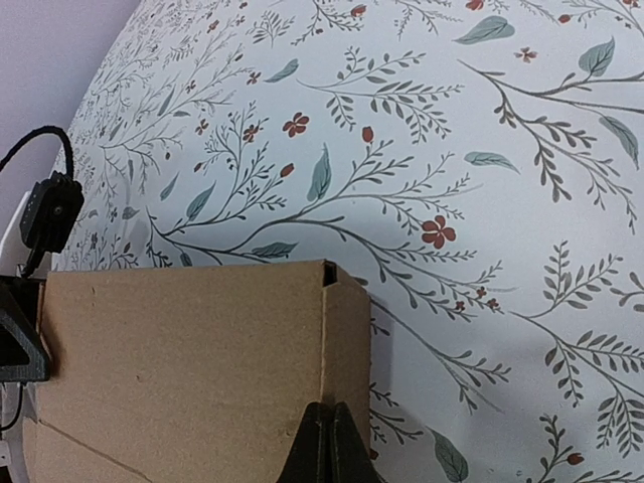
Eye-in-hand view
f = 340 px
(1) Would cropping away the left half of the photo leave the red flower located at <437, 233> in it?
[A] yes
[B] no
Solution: [A]
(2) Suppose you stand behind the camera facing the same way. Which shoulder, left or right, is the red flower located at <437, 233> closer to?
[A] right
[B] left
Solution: [A]
